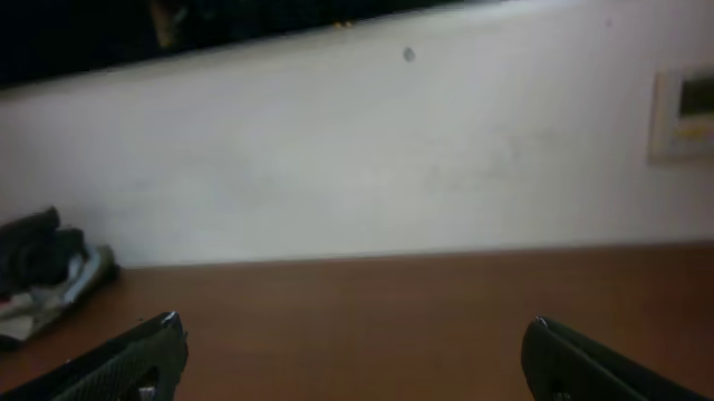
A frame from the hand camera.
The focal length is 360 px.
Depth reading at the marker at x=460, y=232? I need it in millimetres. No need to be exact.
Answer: no marker in view
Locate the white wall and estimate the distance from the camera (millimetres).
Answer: x=368, y=156, 610 mm
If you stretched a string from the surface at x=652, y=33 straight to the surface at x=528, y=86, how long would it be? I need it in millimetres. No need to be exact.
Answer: about 166 mm
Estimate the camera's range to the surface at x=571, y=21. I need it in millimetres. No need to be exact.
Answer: about 501 mm
